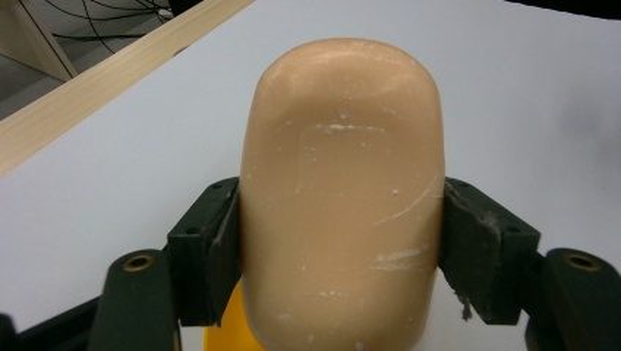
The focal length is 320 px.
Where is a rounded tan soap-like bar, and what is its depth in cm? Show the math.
Position in the image: (341, 179)
Endpoints: (240, 195), (441, 195)
Apparent size = 441 − 240 = 201 px
Physical size ≈ 5.4 cm
Depth = focal length × physical size / apparent size = 320 × 5.4 / 201 = 8.6 cm
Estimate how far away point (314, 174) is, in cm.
8.0
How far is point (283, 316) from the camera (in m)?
0.080
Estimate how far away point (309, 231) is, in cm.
8.0
